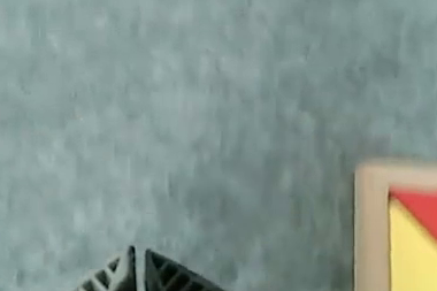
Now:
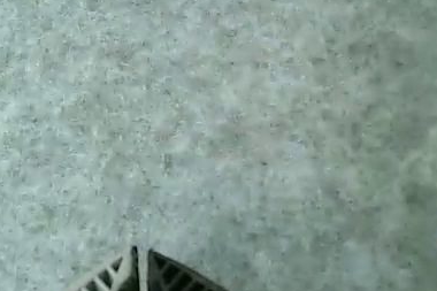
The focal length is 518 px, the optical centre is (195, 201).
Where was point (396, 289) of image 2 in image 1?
out of view
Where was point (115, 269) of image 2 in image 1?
on the gripper
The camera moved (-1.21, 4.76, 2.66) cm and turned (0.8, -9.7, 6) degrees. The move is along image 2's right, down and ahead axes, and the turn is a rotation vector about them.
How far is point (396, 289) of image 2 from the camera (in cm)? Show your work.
Same point in image 1: out of view, so can't triangulate
Depth by eye ≈ 14.6 cm
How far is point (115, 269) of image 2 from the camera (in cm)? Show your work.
Same point in image 1: it moves with the camera, so can't triangulate
Depth by eye ≈ 11.9 cm
